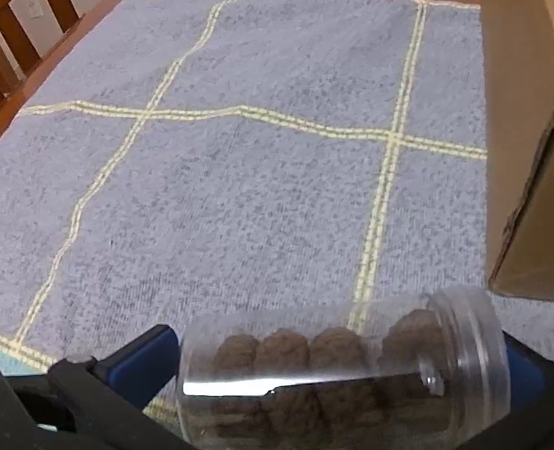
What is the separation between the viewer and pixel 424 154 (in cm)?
21.4

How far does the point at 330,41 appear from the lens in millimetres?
277

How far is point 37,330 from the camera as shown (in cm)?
18.8

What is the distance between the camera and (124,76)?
291 millimetres

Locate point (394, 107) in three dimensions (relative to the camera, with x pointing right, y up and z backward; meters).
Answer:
(0.061, 0.062, -0.235)

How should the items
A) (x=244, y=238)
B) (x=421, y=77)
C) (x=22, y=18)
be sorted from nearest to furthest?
(x=244, y=238) < (x=421, y=77) < (x=22, y=18)

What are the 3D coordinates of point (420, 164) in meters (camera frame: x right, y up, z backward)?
(0.068, 0.029, -0.211)

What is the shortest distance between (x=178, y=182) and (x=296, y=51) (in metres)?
0.12

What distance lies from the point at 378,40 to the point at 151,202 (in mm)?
170

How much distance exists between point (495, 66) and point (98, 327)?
220mm

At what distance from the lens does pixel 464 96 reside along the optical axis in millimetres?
235

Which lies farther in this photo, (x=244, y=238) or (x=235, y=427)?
(x=244, y=238)

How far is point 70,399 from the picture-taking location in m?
0.08

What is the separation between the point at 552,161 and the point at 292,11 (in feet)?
0.82

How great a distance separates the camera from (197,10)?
0.33 meters

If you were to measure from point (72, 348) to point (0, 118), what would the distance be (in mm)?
217

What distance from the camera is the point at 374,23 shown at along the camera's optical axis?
28.3 centimetres

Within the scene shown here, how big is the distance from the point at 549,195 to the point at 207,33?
0.860 feet

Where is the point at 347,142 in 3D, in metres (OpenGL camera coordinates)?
(0.035, 0.041, -0.225)

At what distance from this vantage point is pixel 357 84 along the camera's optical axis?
24.9 centimetres

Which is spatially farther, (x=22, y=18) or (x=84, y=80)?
(x=22, y=18)

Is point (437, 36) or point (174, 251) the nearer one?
point (174, 251)

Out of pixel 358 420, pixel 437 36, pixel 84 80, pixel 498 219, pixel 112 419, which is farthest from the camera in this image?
pixel 84 80
